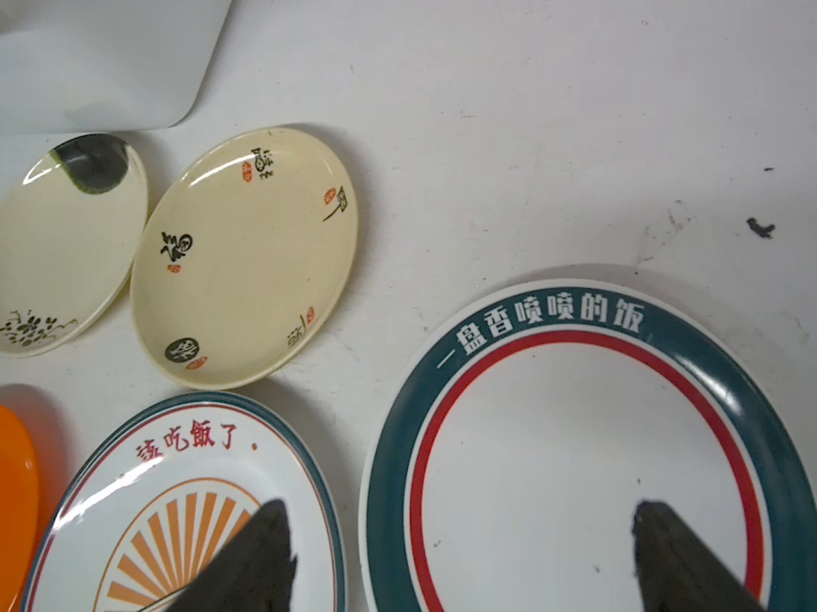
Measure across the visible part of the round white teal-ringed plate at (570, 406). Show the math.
Real size ≈ 17.7 cm
Edge pixels: (362, 488), (808, 483)
Apparent size = sqrt((808 - 362)^2 + (488 - 483)^2) = 446 px
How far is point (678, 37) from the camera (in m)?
0.285
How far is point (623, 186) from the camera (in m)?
0.263
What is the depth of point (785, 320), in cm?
22.1
